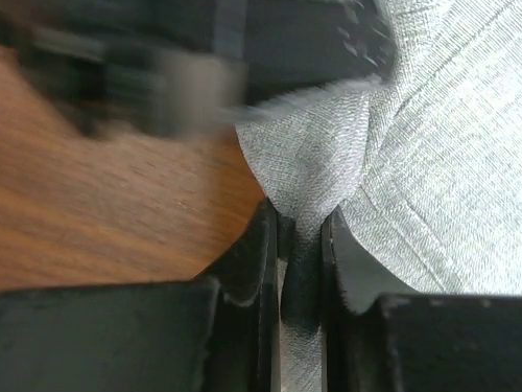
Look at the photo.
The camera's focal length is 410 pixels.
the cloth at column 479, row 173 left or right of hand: Right
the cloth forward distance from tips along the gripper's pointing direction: 0.016 m
